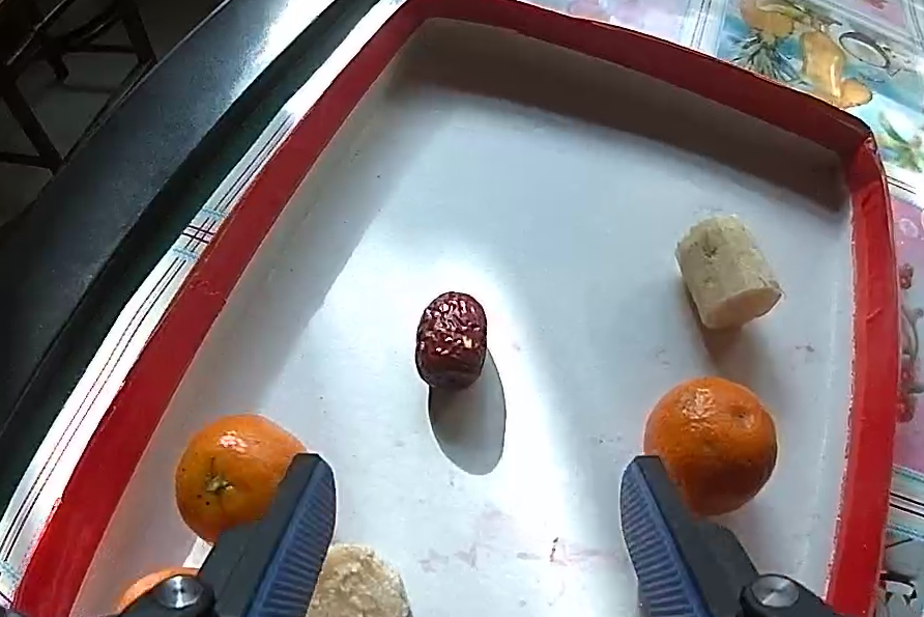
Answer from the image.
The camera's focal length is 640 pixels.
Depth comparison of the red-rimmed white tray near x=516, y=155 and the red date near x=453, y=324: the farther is the red-rimmed white tray.
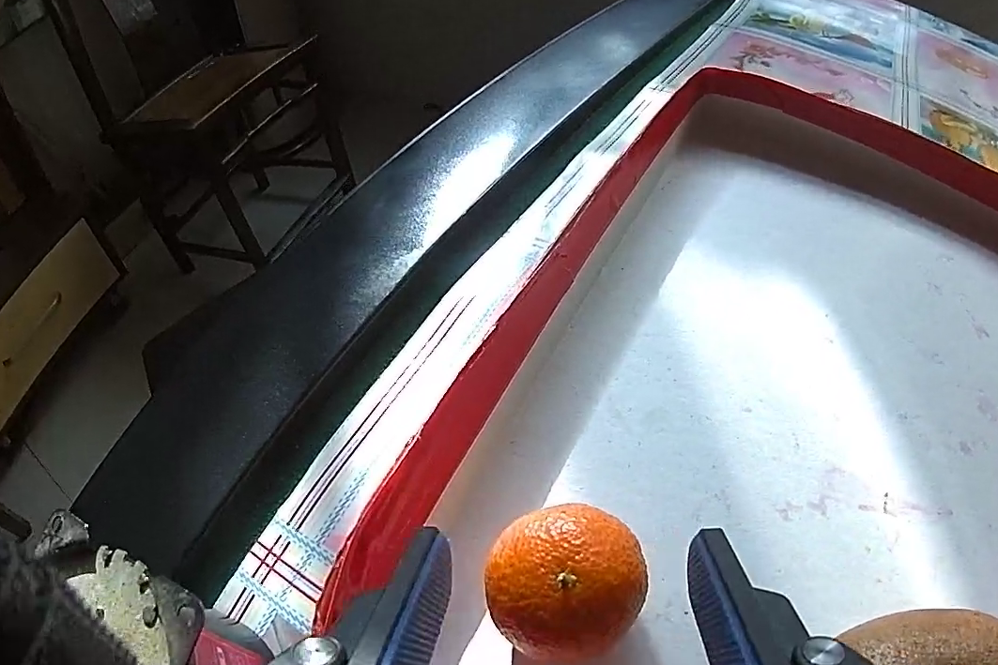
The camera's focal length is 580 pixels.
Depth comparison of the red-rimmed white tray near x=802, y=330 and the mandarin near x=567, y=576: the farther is the red-rimmed white tray.
